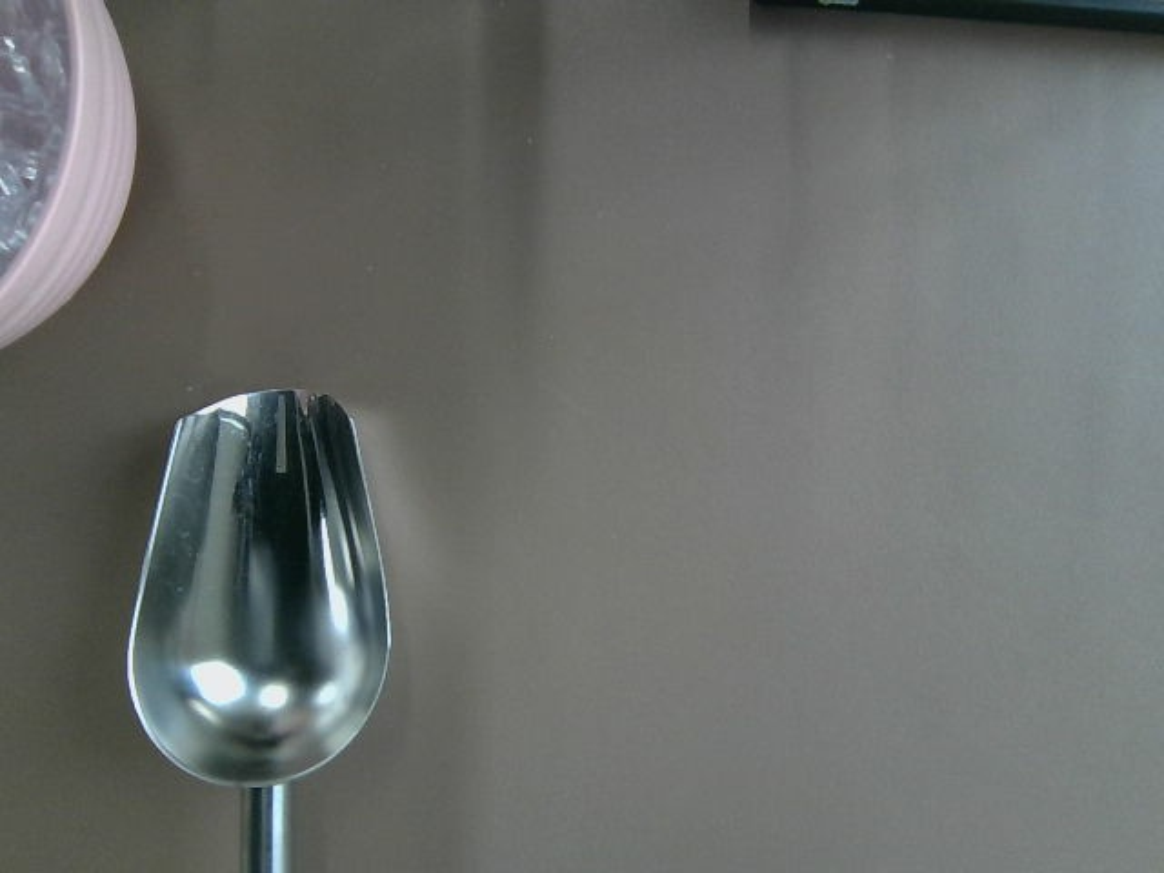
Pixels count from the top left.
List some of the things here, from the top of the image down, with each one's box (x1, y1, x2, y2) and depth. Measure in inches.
- pink bowl: [0, 0, 136, 347]; 10.6 in
- clear plastic wrap: [0, 0, 69, 273]; 11.6 in
- metal scoop: [127, 391, 391, 873]; 12.8 in

